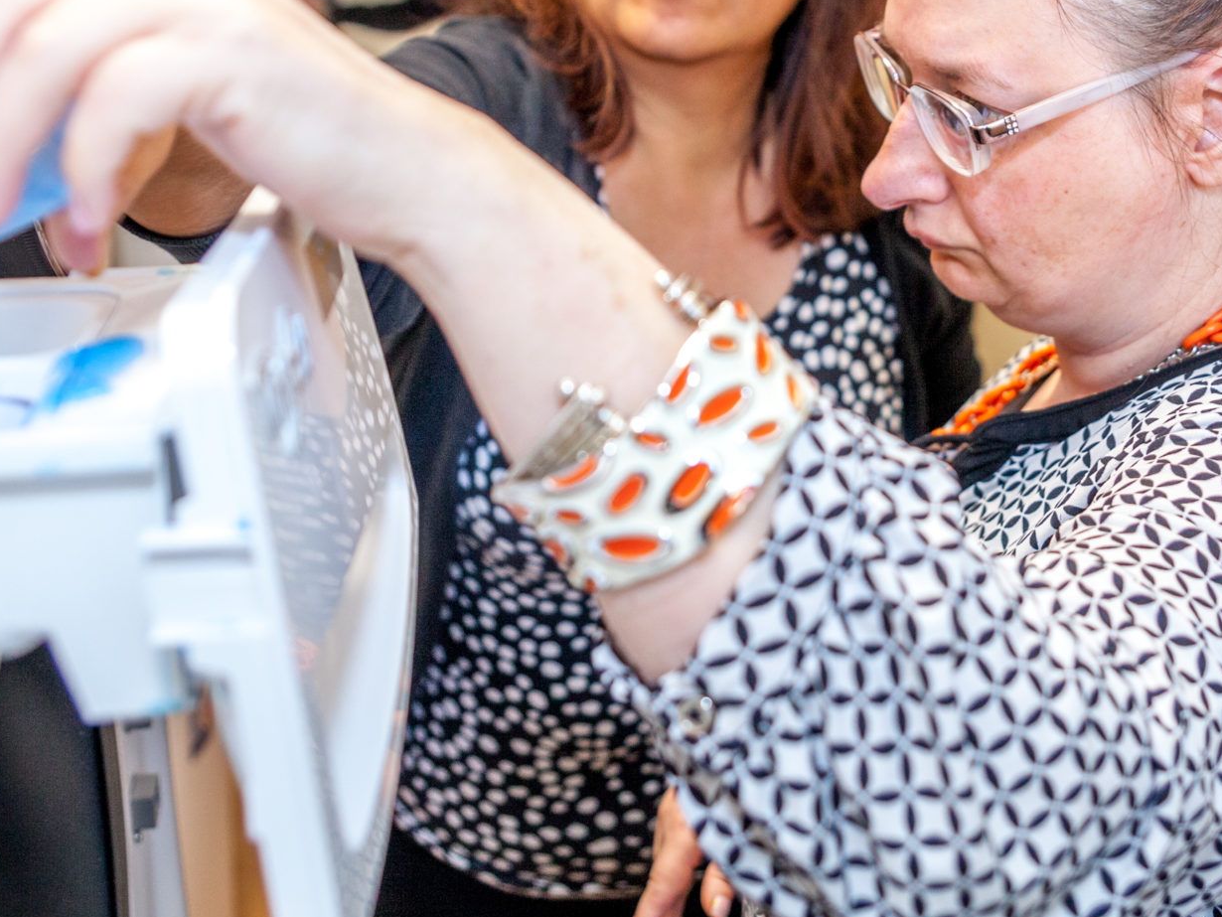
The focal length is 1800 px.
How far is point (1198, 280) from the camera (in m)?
0.719
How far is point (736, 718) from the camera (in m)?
0.471
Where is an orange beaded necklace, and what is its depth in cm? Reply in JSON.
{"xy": [1190, 344], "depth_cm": 70.5}
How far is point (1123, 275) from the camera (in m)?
0.719
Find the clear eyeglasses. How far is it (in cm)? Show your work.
Pixel: (975, 118)
Edges: (872, 105), (1203, 52)
Size in the image = sqrt((1203 - 872)^2 + (105 - 52)^2) = 335 px
Physical size ≈ 13.5 cm
Depth = focal length * physical size / size in the image = 1800 * 13.5 / 335 = 72.5 cm
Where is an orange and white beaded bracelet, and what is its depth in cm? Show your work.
Pixel: (664, 456)
Edges: (547, 545), (789, 357)
Size in the image = sqrt((789 - 547)^2 + (545 - 357)^2) = 306 px
Physical size ≈ 8.0 cm
Depth = focal length * physical size / size in the image = 1800 * 8.0 / 306 = 47.1 cm
